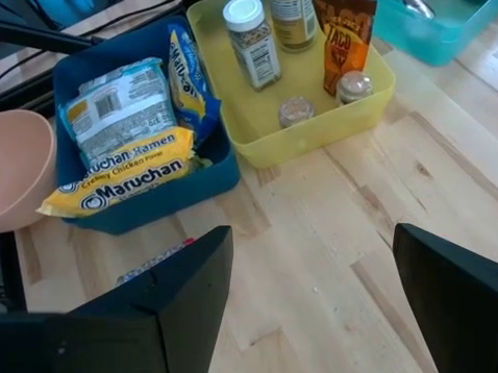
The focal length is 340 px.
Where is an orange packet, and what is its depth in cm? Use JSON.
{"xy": [349, 35], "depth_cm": 36.2}
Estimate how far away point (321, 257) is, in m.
0.34
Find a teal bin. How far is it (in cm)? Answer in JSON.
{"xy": [434, 38], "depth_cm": 39.2}
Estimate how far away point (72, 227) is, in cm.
40.3
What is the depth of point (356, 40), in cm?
35.9
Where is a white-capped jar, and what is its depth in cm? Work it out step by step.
Position in the image: (250, 30)
Edge pixels: (234, 48), (272, 37)
Size in the image = √((272 - 234)² + (48 - 37)²) = 40 px
Actual size ≈ 4.7 cm
Depth = focal length · actual size / size in the image = 340 · 4.7 / 40 = 40.0 cm
